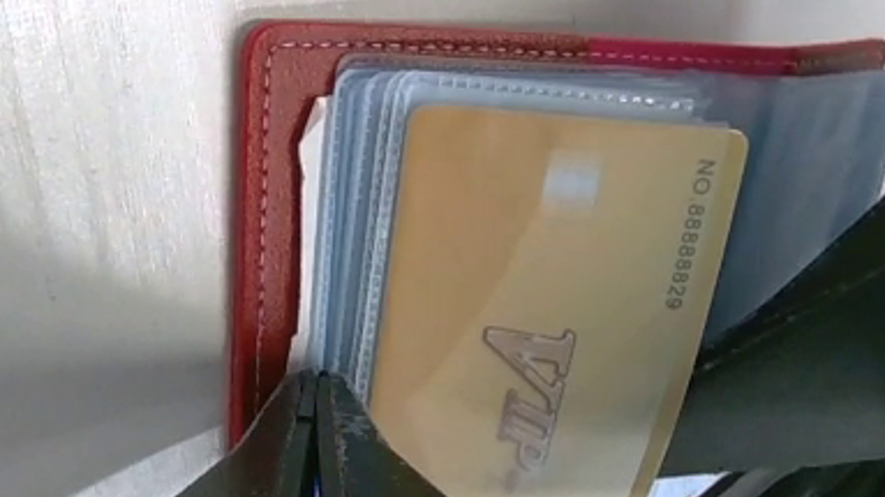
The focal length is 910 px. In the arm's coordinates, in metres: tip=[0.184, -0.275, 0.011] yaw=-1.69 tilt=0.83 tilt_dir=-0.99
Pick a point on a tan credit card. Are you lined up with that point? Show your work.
Tan credit card: at (560, 239)
Going straight down, the gripper lands at: (300, 384)
Offset right in the image ≈ 0.028 m
Offset up in the image ≈ 0.027 m
Image right, in the arm's axes = (cos(yaw), sin(yaw)) = (cos(-1.69), sin(-1.69)) = (-0.119, -0.993)
Image up, in the arm's axes = (-sin(yaw), cos(yaw)) = (0.993, -0.119)
Move = offset right · image right + offset up · image up = 0.028 · (-0.119, -0.993) + 0.027 · (0.993, -0.119) = (0.023, -0.031) m
Goal = tip + move = (0.184, -0.275) + (0.023, -0.031) = (0.207, -0.306) m
Length of the move = √(0.023² + (-0.031)²) = 0.039 m
Lined up (within 0.02 m)? 0.039 ≥ 0.02, so no
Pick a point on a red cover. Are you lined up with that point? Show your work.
Red cover: at (287, 58)
Going straight down, the gripper lands at: (300, 384)
Offset right in the image ≈ -0.003 m
Offset up in the image ≈ 0.054 m
Image right, in the arm's axes = (cos(yaw), sin(yaw)) = (cos(-1.69), sin(-1.69)) = (-0.119, -0.993)
Image up, in the arm's axes = (-sin(yaw), cos(yaw)) = (0.993, -0.119)
Move = offset right · image right + offset up · image up = -0.003 · (-0.119, -0.993) + 0.054 · (0.993, -0.119) = (0.054, -0.003) m
Goal = tip + move = (0.184, -0.275) + (0.054, -0.003) = (0.238, -0.278) m
Length of the move = √(0.054² + (-0.003)²) = 0.054 m
Lined up (within 0.02 m)? 0.054 ≥ 0.02, so no
